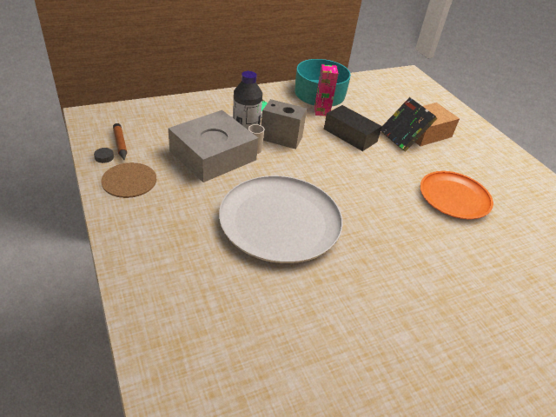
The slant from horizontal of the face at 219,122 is 0 deg.
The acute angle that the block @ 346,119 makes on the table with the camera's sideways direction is 44 deg.
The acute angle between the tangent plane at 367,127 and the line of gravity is 90 deg.
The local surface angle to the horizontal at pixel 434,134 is 90 deg.
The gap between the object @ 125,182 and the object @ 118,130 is 6 mm.
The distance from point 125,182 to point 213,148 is 172 mm.
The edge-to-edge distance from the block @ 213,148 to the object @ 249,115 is 19 mm.
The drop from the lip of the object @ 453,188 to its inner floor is 9 mm.
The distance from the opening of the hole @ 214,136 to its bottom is 6 mm.
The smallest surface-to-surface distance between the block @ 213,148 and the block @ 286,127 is 52 mm.
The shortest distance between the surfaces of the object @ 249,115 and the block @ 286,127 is 10 mm.
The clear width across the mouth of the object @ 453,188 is 132 mm.
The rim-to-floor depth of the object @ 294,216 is 16 mm.
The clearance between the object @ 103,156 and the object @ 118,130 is 9 mm.
